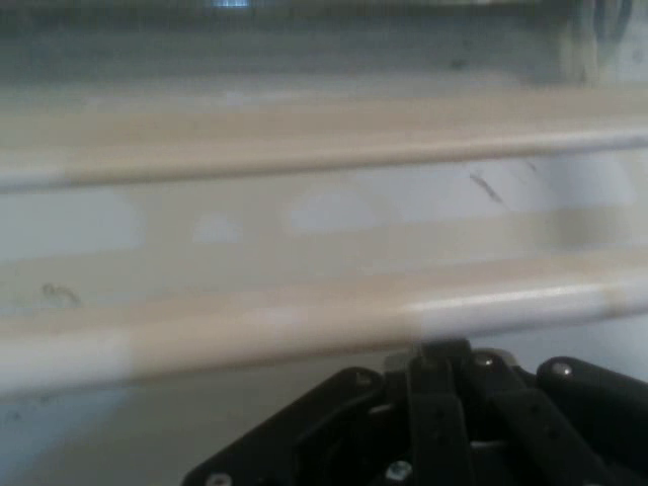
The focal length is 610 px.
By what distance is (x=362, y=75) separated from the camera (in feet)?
1.184

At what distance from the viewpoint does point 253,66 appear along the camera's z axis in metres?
0.354

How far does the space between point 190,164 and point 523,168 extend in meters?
0.251

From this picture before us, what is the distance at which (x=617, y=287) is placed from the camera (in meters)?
0.162

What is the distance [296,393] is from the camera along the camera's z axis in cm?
26.2

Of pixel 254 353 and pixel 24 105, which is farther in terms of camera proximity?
pixel 24 105

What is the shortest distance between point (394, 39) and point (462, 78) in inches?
1.90

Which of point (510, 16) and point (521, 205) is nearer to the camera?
point (521, 205)

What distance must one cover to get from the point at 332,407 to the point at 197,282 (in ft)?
0.557

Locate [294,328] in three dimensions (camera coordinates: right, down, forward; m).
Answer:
(-0.007, 0.020, 0.143)

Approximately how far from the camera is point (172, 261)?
28.5 centimetres

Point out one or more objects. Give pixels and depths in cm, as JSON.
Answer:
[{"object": "handle", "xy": [303, 314], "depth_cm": 14.4}]

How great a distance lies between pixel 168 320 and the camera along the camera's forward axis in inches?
5.49

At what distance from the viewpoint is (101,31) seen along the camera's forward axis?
0.351 meters

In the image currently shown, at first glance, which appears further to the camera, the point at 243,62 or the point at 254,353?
the point at 243,62

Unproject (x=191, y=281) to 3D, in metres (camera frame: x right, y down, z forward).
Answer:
(-0.061, 0.018, 0.280)

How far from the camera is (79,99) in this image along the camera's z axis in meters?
0.326

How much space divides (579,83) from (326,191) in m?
0.182
